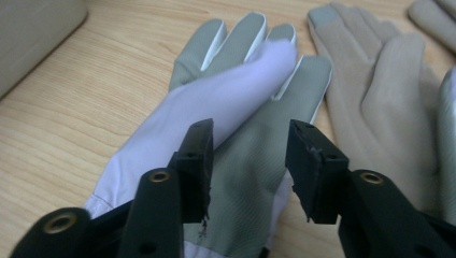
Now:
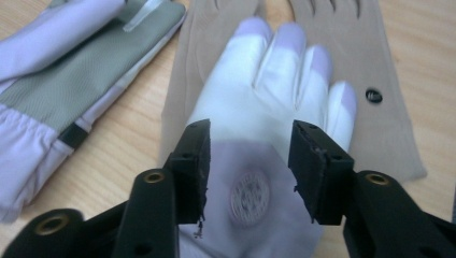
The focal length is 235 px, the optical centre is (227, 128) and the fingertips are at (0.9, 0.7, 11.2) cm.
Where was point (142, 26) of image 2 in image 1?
[294, 90]
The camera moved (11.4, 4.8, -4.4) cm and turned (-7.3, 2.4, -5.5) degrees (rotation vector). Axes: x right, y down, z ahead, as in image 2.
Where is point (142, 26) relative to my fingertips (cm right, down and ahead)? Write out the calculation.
In image 1: (294, 90)
Lens distortion: small
Without the rotation = (294, 90) rotated by (7.3, -2.4, 5.5) degrees = (290, 65)
Parallax in x = 290 - 142 = 148 px
Pixels from centre = 290 - 227 = 63 px
Depth = (focal length * move right - pixels from centre * move ahead) / parallax = (235 * 11.4 - 63 * (-4.4)) / 148 = (2679 - (-277.2)) / 148 = 2956.2 / 148 = 20.0 cm
Right of the camera = (x - centre x) * depth / focal length = (142 - 227) * 20.0 / 235 = -7.2 cm
Down from the camera = (y - centre y) * depth / focal length = (26 - 128) * 20.0 / 235 = -8.7 cm
Offset = (right, down, depth) - fingertips = (-7.2, -8.7, 20.0) - (0.9, 0.7, 11.2) = (-8.1, -9.4, 8.8) cm
Is that point where the fingertips would close? no
